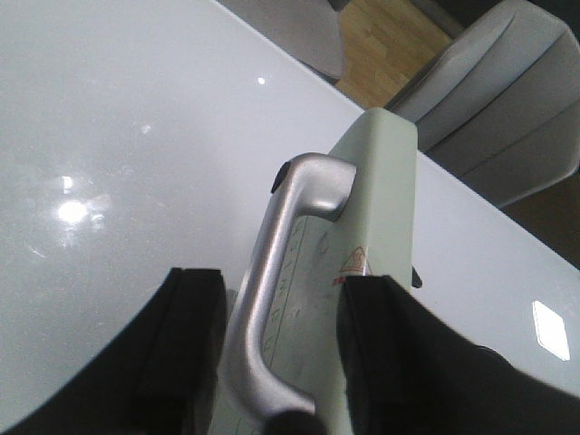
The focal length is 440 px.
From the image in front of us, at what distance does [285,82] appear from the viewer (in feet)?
2.04

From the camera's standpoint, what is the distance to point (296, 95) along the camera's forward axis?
0.62 meters

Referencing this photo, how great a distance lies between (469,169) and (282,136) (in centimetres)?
86.7

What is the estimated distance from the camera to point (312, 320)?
0.660 ft

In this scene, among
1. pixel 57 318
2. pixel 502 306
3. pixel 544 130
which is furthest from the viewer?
pixel 544 130

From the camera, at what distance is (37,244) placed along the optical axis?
35.2 cm

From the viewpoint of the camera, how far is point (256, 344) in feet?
0.54

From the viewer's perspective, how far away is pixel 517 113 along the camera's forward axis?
1.16 m

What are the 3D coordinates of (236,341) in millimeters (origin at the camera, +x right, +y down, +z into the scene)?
(-20, 52, 163)

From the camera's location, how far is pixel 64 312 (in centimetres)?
34.3

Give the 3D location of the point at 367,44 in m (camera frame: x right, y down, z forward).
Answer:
(0.442, -0.881, 2.578)

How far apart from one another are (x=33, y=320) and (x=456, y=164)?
3.849 ft

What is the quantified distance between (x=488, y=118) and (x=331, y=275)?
1136mm

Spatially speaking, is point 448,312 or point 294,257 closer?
point 294,257

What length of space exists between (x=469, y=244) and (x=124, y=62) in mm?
567

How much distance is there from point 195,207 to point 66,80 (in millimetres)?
171

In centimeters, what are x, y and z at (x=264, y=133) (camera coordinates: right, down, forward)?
(-3.3, -8.0, 55.5)

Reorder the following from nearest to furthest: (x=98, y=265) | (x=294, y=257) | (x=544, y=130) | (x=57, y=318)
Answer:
(x=294, y=257)
(x=57, y=318)
(x=98, y=265)
(x=544, y=130)

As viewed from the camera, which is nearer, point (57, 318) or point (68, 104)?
point (57, 318)

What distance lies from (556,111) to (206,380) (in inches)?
50.35

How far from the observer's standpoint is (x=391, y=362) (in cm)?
8.3

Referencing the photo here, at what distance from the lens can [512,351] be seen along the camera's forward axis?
0.66m

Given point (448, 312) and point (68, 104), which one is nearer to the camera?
point (68, 104)
